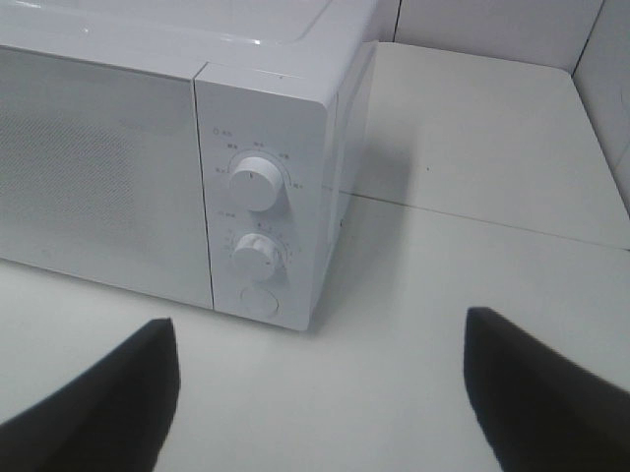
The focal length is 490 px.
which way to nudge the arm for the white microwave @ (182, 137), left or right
Left
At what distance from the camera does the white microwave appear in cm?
35.8 cm
